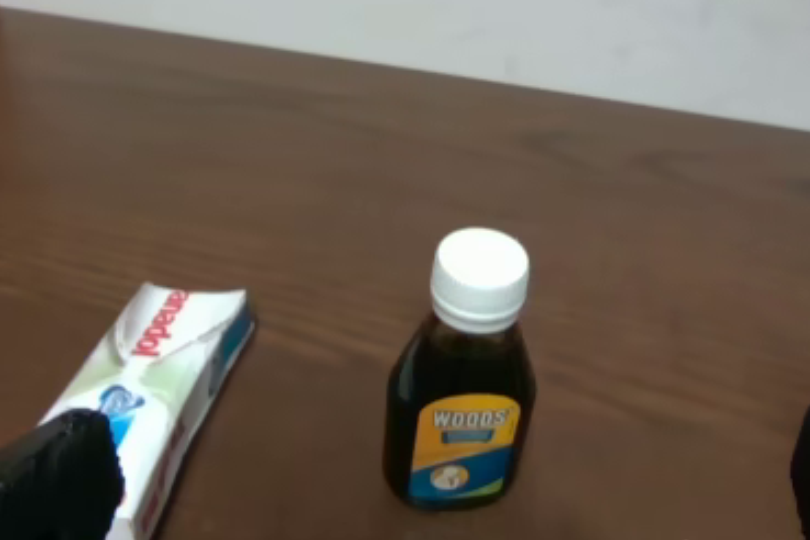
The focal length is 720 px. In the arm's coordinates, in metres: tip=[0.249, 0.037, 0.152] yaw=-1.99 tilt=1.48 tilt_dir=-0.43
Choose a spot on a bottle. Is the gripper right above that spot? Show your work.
Bottle: at (462, 387)
Spot straight below the gripper: below the picture
Error right in the picture ≈ 0.017 m
Error up in the picture ≈ 0.101 m
Picture right, in the arm's axes = (cos(yaw), sin(yaw)) = (cos(-1.99), sin(-1.99)) = (-0.407, -0.913)
Picture up, in the arm's axes = (-sin(yaw), cos(yaw)) = (0.913, -0.407)
Move = error right × picture right + error up × picture up = 0.017 × (-0.407, -0.913) + 0.101 × (0.913, -0.407) = (0.085, -0.057) m
Goal = tip + move = (0.249, 0.037) + (0.085, -0.057) = (0.334, -0.020) m
Length of the move = √(0.085² + (-0.057)²) = 0.102 m
Lined up (within 0.02 m)? 0.102 ≥ 0.02, so no
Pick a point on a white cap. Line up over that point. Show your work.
White cap: at (481, 255)
Spot straight below the gripper: below the picture
Error right in the picture ≈ 0.019 m
Error up in the picture ≈ 0.115 m
Picture right, in the arm's axes = (cos(yaw), sin(yaw)) = (cos(-1.99), sin(-1.99)) = (-0.407, -0.913)
Picture up, in the arm's axes = (-sin(yaw), cos(yaw)) = (0.913, -0.407)
Move = error right × picture right + error up × picture up = 0.019 × (-0.407, -0.913) + 0.115 × (0.913, -0.407) = (0.097, -0.064) m
Goal = tip + move = (0.249, 0.037) + (0.097, -0.064) = (0.346, -0.027) m
Length of the move = √(0.097² + (-0.064)²) = 0.116 m
Lined up before moving (within 0.02 m)? 0.116 ≥ 0.02, so no
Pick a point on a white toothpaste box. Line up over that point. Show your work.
White toothpaste box: at (150, 378)
Spot straight below the gripper: below the picture
Error right in the picture ≈ -0.096 m
Error up in the picture ≈ 0.129 m
Picture right, in the arm's axes = (cos(yaw), sin(yaw)) = (cos(-1.99), sin(-1.99)) = (-0.407, -0.913)
Picture up, in the arm's axes = (-sin(yaw), cos(yaw)) = (0.913, -0.407)
Move = error right × picture right + error up × picture up = -0.096 × (-0.407, -0.913) + 0.129 × (0.913, -0.407) = (0.157, 0.035) m
Goal = tip + move = (0.249, 0.037) + (0.157, 0.035) = (0.406, 0.072) m
Length of the move = √(0.157² + 0.035²) = 0.161 m
Lined up before moving (within 0.02 m)? 0.161 ≥ 0.02, so no
